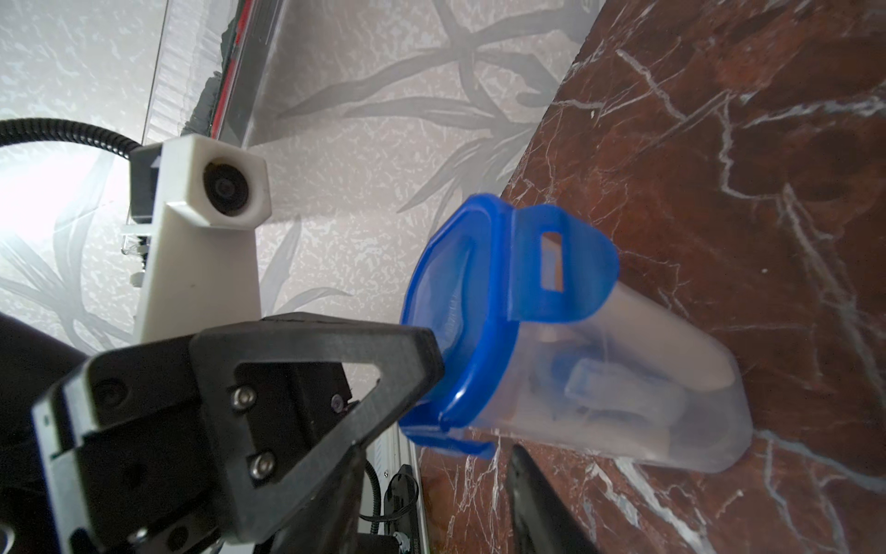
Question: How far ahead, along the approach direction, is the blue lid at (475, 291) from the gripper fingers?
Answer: Around 0.7 inches.

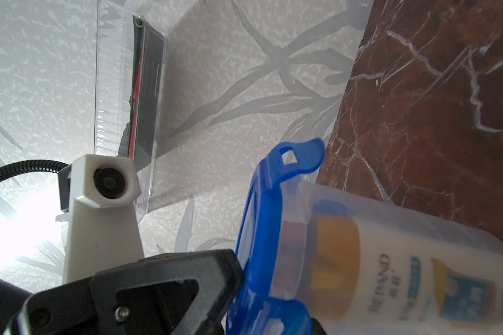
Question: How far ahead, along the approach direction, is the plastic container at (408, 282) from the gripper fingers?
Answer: Around 0.3 inches.

